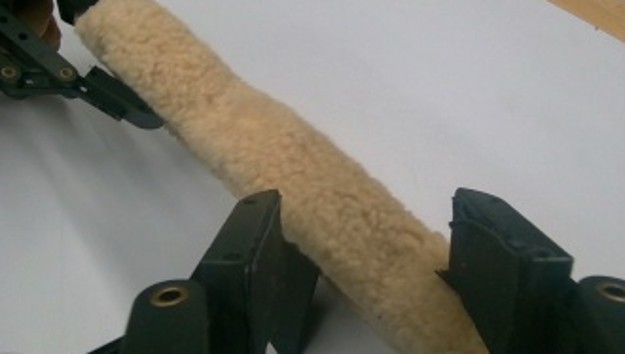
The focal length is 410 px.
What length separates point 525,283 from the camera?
6.8 centimetres

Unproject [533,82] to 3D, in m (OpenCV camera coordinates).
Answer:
(0.173, -0.074, 0.316)

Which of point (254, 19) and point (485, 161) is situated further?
point (254, 19)

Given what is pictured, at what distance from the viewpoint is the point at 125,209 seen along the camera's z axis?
254mm

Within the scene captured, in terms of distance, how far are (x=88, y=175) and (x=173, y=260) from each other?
8.7 cm

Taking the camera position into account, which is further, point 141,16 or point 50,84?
point 50,84

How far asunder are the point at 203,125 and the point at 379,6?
0.907 feet

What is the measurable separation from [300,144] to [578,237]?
0.653 feet

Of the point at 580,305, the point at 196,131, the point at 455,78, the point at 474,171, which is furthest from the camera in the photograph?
the point at 455,78

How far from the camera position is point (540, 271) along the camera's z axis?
68 mm

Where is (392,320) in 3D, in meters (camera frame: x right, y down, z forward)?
(0.024, 0.042, 0.118)

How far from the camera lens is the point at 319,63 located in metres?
0.330

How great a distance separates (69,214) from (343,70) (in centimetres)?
21.3

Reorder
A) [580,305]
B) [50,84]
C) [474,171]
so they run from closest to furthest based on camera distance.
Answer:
[580,305] → [50,84] → [474,171]

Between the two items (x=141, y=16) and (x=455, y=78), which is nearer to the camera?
(x=141, y=16)

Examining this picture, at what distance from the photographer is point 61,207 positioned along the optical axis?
0.840 ft

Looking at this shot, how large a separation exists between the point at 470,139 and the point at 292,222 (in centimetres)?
19.6

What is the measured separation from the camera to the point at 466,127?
0.290m

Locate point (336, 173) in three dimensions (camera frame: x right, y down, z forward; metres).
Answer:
(0.008, -0.001, 0.133)

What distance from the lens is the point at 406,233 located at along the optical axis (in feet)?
0.406

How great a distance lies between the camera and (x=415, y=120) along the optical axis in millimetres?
294

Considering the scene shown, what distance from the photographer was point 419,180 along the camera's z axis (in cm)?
26.4

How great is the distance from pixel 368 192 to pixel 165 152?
19.0cm
